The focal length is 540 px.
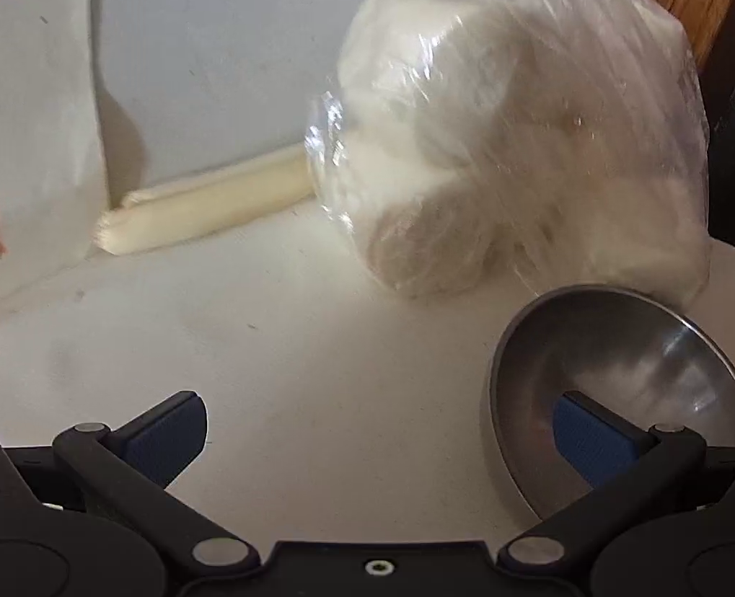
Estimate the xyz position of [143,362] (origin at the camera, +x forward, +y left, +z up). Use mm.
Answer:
(218, 96, -28)

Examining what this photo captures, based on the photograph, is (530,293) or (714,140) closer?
(530,293)

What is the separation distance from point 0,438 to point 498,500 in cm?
20.7

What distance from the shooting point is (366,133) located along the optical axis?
210mm

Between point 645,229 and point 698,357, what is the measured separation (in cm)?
6.2

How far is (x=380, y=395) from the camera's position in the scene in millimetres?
229

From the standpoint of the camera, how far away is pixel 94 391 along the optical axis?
0.205m

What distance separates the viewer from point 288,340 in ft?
0.782

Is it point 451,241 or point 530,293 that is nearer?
point 451,241

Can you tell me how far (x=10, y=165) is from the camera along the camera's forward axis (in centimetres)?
19.3

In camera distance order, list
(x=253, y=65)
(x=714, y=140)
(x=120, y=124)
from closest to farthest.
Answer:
(x=120, y=124) → (x=253, y=65) → (x=714, y=140)

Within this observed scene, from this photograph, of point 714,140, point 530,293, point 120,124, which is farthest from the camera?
point 714,140

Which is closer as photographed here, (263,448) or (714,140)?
(263,448)

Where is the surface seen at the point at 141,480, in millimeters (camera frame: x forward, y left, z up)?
(77, 36, -29)

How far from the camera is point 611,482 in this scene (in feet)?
0.249

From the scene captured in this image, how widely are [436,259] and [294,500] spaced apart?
0.403ft

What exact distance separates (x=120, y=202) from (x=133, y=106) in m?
0.051

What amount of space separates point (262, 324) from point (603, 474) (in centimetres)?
17.0

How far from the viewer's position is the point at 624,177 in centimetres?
20.5

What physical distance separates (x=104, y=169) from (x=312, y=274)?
0.376ft

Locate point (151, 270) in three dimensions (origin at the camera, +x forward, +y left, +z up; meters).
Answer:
(0.244, 0.103, 0.013)

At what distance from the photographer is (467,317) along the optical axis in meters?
0.263

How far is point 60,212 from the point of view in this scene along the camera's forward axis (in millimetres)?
224
